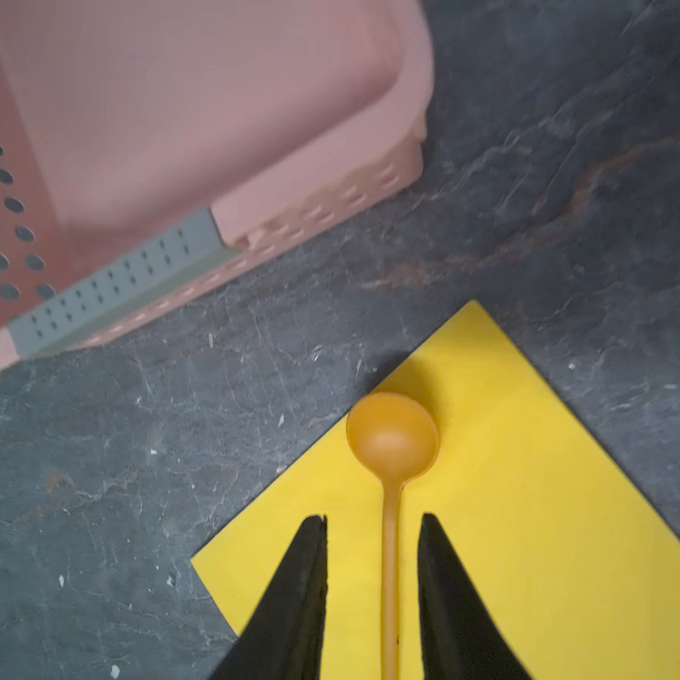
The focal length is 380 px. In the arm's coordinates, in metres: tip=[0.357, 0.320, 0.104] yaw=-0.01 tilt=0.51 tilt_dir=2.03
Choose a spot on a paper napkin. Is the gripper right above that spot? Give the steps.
Paper napkin: pixel (544, 530)
Spot straight below the gripper: (408, 450)
Gap right in the image ≈ 0.056 m
Gap up in the image ≈ -0.034 m
Image right, in the arm's axes = (cos(yaw), sin(yaw)) = (cos(-0.01), sin(-0.01)) = (1.000, -0.010)
Image up, in the arm's axes = (-sin(yaw), cos(yaw)) = (0.010, 1.000)
Move = gap right × image right + gap up × image up = 0.056 × (1.000, -0.010) + (-0.034) × (0.010, 1.000) = (0.056, -0.035) m
Goal = tip + move = (0.357, 0.320) + (0.056, -0.035) = (0.413, 0.285) m
Distance to move = √(0.056² + (-0.035)²) = 0.066 m
Lined up (within 0.02 m)? 0.066 ≥ 0.02, so no
